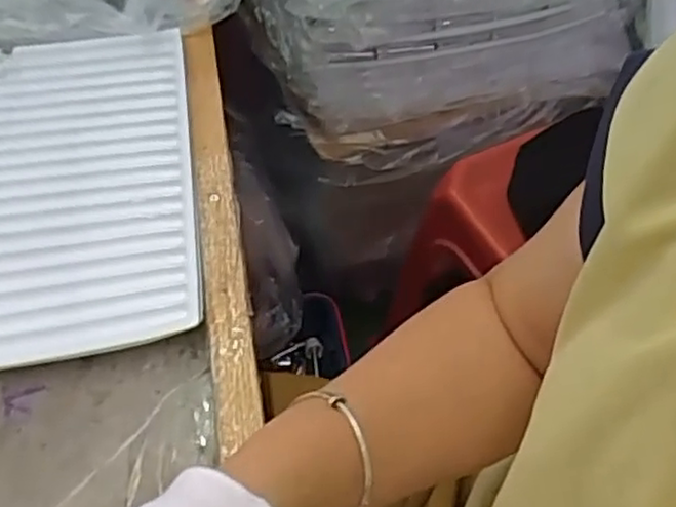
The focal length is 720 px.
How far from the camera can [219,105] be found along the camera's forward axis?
0.620 metres

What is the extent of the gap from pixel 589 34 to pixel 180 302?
0.723m

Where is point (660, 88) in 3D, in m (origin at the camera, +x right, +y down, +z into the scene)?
(0.121, -0.062, 0.260)

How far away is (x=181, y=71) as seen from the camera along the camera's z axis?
63.9 cm

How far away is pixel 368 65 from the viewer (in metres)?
0.878

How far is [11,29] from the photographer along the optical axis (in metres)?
0.647

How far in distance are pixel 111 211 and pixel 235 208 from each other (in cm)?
9.2

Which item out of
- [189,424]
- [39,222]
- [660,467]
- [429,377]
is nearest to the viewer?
[660,467]

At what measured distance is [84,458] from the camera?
1.509ft

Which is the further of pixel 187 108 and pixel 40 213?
pixel 187 108

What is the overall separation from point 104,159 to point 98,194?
0.037m

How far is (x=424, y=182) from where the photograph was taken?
39.59 inches

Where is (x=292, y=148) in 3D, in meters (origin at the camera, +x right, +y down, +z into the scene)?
(-0.057, -0.134, 0.908)

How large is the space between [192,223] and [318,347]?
0.721 meters

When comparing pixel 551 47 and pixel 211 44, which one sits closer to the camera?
pixel 211 44

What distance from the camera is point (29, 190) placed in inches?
22.09

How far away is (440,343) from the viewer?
14.13 inches

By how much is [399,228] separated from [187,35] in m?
0.509

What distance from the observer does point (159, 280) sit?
50.7 cm

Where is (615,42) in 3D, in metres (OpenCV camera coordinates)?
(0.390, -0.296, 0.973)

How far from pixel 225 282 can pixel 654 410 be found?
0.330 metres

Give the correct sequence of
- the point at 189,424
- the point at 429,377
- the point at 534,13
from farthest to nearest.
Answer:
the point at 534,13 > the point at 189,424 > the point at 429,377
